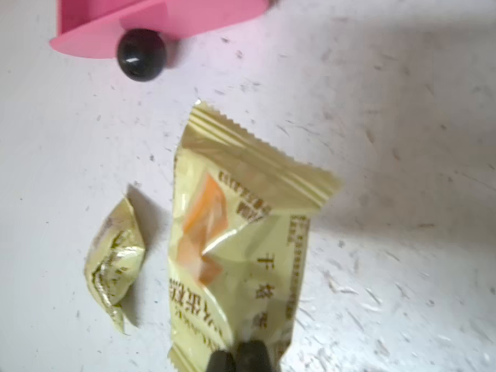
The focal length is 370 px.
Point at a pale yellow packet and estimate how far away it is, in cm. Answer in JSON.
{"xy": [247, 196], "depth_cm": 9.3}
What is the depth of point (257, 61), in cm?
20.0
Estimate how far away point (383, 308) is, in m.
0.15
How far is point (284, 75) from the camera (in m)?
0.19
